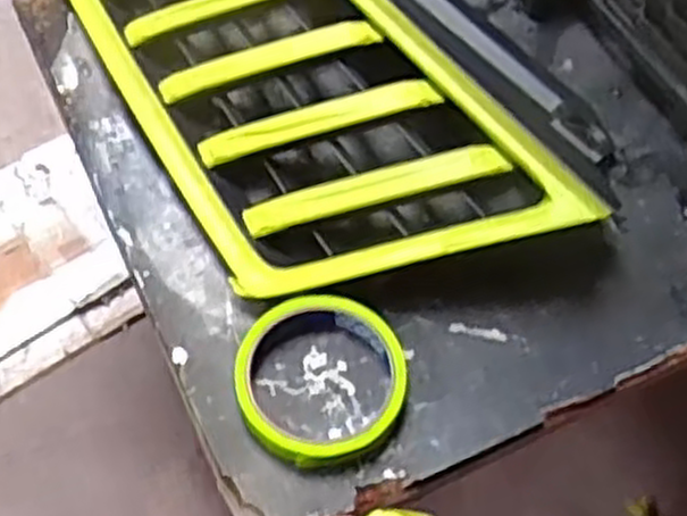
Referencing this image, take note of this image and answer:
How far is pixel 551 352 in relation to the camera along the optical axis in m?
0.53

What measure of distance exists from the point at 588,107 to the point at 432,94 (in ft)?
0.42

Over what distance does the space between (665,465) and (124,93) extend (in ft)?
1.87

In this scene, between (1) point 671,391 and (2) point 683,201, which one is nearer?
(2) point 683,201

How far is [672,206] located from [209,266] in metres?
0.29

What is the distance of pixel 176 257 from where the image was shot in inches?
21.61

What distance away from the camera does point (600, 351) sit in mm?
529

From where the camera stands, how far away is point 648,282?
55.0 cm

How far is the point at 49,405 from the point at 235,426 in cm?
46.6

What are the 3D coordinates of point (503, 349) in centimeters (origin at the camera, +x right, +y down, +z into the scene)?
(9.0, 5.2, 52.7)

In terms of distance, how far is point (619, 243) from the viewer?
0.56 m

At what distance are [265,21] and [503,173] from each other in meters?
0.24

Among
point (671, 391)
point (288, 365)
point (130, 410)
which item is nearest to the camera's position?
point (288, 365)

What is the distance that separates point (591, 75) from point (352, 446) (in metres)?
0.32

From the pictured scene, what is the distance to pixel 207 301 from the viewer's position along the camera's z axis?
0.54 metres

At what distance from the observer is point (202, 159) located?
0.56 meters

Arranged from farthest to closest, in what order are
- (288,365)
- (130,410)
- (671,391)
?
(130,410) → (671,391) → (288,365)

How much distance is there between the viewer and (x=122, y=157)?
1.916 ft

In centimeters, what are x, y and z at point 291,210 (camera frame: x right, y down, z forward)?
(-3.2, -2.8, 53.6)

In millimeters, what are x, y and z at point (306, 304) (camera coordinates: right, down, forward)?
(-22, 26, 515)

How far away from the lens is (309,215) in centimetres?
53.5

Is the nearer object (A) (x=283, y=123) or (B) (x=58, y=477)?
(A) (x=283, y=123)

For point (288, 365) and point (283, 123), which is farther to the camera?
point (283, 123)
